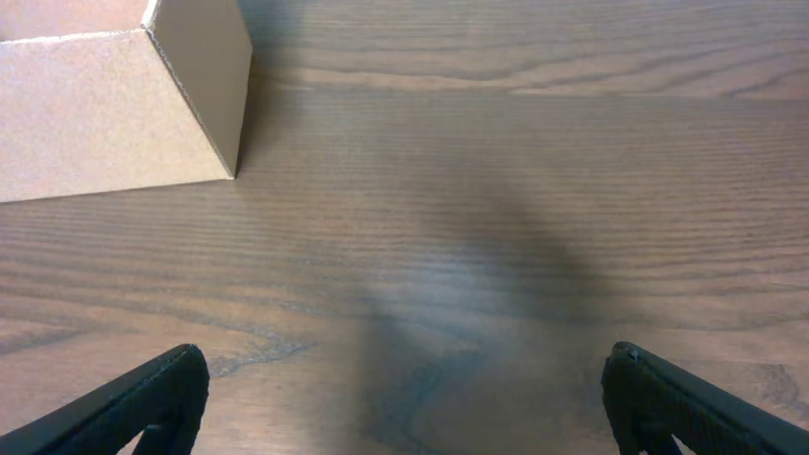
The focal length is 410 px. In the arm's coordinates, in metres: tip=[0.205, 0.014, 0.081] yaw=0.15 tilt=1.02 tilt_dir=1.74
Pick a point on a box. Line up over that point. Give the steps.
Box: pixel (124, 70)
Going straight down, the gripper lands at: (407, 432)
Error right in the picture ≈ -0.124 m
Error up in the picture ≈ 0.132 m
Picture right, in the arm's axes = (cos(yaw), sin(yaw)) = (cos(0.15), sin(0.15)) = (0.989, 0.149)
Picture up, in the arm's axes = (-sin(yaw), cos(yaw)) = (-0.149, 0.989)
Move = error right × picture right + error up × picture up = -0.124 × (0.989, 0.149) + 0.132 × (-0.149, 0.989) = (-0.142, 0.112) m
New position = tip + move = (0.205, 0.014) + (-0.142, 0.112) = (0.063, 0.126) m
Distance to move = √((-0.142)² + 0.112²) = 0.181 m
Lined up already (within 0.02 m)? 0.181 ≥ 0.02, so no
